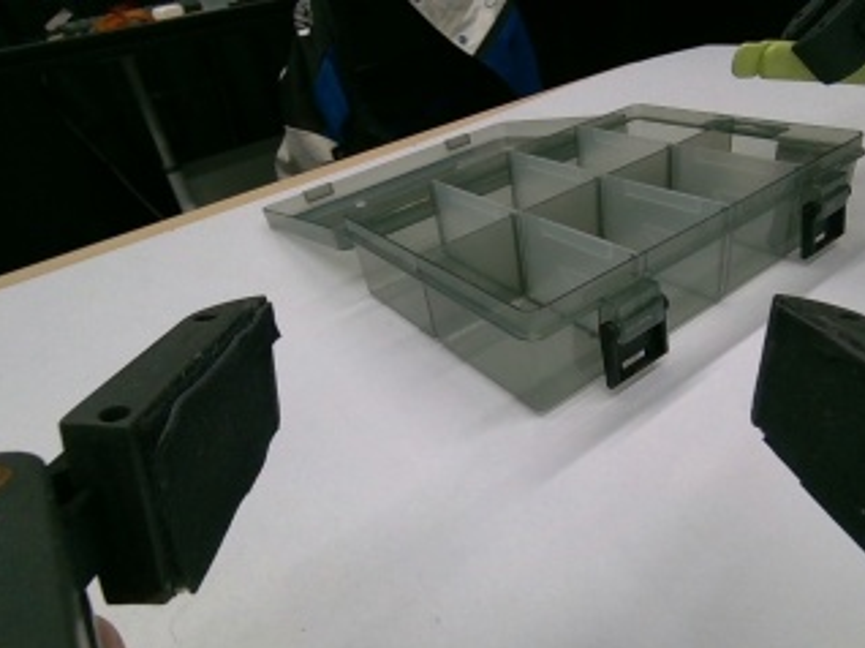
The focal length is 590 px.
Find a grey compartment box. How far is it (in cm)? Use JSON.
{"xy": [550, 238], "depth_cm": 22.6}
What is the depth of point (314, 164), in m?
1.043
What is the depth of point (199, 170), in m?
1.528
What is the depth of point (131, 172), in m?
1.632
